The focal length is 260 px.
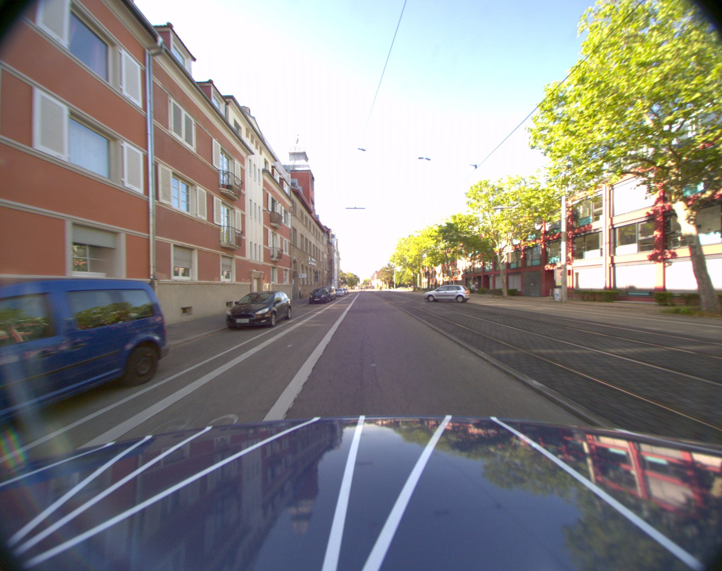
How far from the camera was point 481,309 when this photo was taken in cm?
1544

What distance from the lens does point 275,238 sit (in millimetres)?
23986

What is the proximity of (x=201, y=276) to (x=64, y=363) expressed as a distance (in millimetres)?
10661

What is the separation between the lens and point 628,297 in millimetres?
19710

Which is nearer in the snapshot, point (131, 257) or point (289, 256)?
point (131, 257)

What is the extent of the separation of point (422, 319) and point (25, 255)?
12527 millimetres

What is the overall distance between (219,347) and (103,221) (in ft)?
17.9

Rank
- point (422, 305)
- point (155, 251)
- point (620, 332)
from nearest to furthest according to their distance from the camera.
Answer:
point (620, 332) < point (155, 251) < point (422, 305)

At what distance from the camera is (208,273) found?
1345cm

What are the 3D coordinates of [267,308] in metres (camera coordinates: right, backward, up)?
(-3.78, -10.30, -0.95)

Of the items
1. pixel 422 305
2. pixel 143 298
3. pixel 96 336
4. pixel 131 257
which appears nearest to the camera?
pixel 96 336

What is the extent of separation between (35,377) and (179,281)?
32.4 feet

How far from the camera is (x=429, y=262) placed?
56.7m

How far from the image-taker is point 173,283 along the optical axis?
10.9 meters

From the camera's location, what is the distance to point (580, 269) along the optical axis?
24268mm

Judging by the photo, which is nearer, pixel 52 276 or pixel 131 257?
pixel 52 276

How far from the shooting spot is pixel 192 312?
1204 cm

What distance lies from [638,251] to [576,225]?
6.68 m

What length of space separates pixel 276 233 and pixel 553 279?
30.2 metres

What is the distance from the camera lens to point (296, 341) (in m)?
8.04

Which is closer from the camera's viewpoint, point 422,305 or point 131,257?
point 131,257

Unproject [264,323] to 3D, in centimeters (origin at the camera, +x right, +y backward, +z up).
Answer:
(-370, -974, -145)

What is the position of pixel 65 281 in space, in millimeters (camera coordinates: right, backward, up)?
(-8095, -7036, 102)
